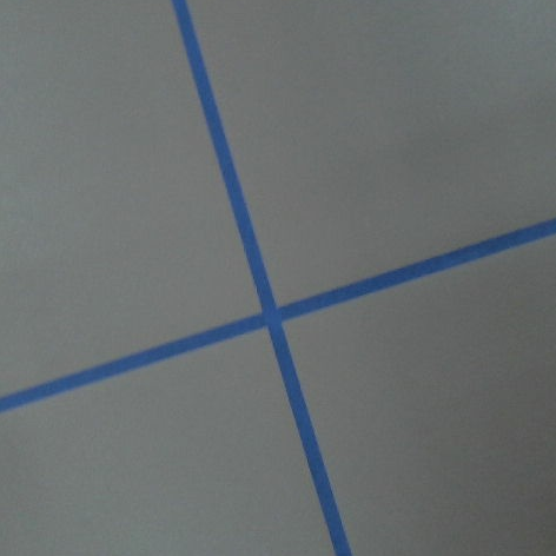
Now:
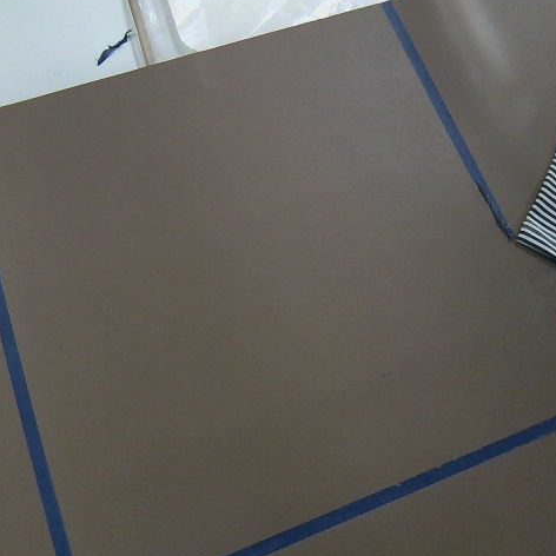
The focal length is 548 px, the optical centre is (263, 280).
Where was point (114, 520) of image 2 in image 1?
[306, 221]
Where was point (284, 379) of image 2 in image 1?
[494, 82]
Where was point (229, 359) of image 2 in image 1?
[430, 59]
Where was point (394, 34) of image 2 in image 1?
out of view
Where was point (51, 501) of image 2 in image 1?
[241, 200]
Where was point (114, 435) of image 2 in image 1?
[304, 137]
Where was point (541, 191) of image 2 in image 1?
out of view
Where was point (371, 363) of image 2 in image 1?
out of view
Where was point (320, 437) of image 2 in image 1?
[534, 145]
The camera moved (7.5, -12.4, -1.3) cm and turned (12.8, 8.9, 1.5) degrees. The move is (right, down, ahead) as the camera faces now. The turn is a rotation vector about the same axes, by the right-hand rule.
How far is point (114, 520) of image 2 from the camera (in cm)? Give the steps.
Same point in image 1: (306, 221)
Lens distortion: small
With the camera's turn undone = (306, 221) rotated by (-12.8, -8.9, -1.5) degrees = (220, 344)
Parallax in y = 344 - 520 = -176 px
Pixels from centre = 344 - 280 = 64 px
Depth = (focal length * move down - pixels from centre * move ahead) / parallax = (548 * (-12.4) - 64 * (-1.3)) / (-176) = (-6795.2 - (-83.2)) / (-176) = -6712 / (-176) = 38.1 cm
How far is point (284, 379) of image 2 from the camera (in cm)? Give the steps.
Same point in image 1: (494, 82)
Lens distortion: small
With the camera's turn undone = (494, 82) rotated by (-12.8, -8.9, -1.5) degrees = (387, 214)
Parallax in y = 214 - 379 = -165 px
Pixels from centre = 214 - 280 = -66 px
Depth = (focal length * move down - pixels from centre * move ahead) / parallax = (548 * (-12.4) - (-66) * (-1.3)) / (-165) = (-6795.2 - 85.8) / (-165) = -6881 / (-165) = 41.7 cm
